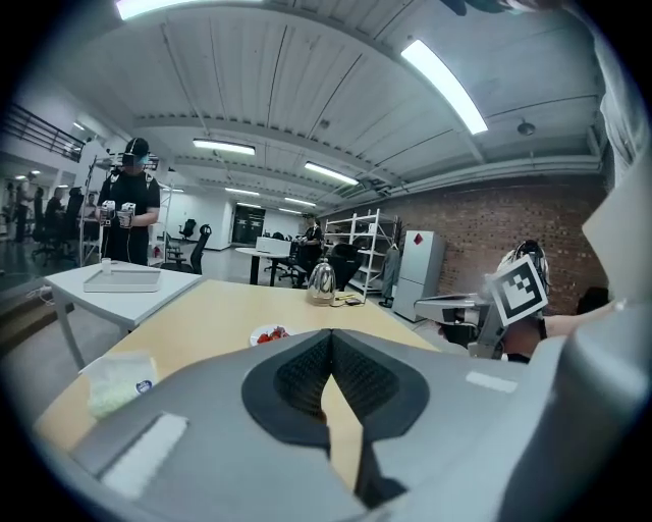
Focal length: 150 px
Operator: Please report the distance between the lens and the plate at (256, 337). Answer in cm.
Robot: The plate at (256, 337) sits about 39 centimetres away.
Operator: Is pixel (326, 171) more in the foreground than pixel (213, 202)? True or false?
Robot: true
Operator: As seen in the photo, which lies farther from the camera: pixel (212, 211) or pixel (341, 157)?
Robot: Pixel (212, 211), I'd say.
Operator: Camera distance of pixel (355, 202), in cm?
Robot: Estimated at 483 centimetres.
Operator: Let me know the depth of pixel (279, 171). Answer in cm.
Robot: 380 centimetres.
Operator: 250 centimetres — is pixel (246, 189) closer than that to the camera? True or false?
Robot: false
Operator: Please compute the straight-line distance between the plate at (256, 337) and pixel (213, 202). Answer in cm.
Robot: Roughly 609 centimetres.
